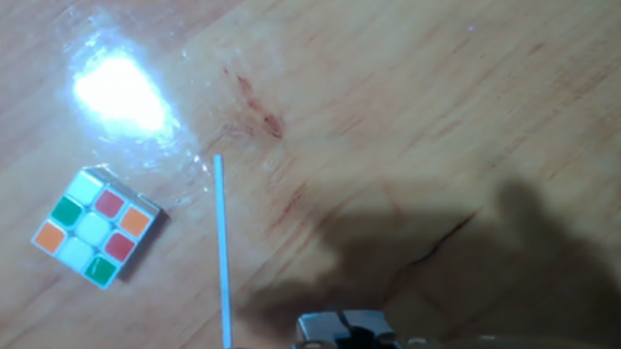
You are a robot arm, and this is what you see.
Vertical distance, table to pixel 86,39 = 0.0 cm
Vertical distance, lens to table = 46.1 cm
